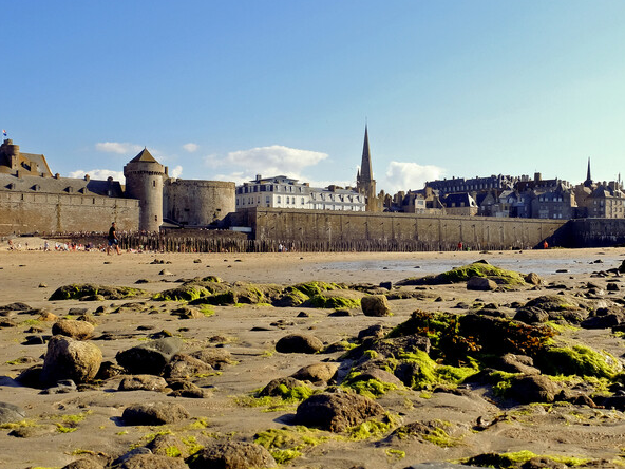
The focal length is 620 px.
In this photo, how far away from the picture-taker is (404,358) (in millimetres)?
6668

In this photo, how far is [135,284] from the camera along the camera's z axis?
1836cm

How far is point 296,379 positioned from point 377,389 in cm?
80

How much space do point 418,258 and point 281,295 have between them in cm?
3345

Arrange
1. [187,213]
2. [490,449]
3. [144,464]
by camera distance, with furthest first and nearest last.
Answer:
[187,213], [490,449], [144,464]

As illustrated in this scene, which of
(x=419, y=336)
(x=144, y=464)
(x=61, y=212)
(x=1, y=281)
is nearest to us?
(x=144, y=464)

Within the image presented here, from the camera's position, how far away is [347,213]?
205 feet

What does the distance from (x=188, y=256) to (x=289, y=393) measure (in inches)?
1435

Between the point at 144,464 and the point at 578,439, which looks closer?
the point at 144,464

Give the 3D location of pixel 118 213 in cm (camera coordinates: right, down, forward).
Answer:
(-1972, -208, 6283)

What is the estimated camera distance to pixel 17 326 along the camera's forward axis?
9.61m

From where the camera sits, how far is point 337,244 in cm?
6081

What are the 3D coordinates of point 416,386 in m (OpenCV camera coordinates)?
(1.03, 1.51, 6.17)

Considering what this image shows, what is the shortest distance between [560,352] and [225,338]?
431 centimetres

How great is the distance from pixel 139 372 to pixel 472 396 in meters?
3.43

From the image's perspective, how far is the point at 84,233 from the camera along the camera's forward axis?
53052mm

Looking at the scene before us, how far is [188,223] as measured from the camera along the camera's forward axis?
235 ft

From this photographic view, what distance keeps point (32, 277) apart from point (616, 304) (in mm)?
17796

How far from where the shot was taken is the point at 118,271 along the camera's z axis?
2397 centimetres

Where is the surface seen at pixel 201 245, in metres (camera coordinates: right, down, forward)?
(-8.90, 0.90, 49.37)

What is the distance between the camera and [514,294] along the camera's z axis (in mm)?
15348

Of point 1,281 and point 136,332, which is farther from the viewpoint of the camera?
point 1,281

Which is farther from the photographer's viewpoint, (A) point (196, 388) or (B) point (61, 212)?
(B) point (61, 212)
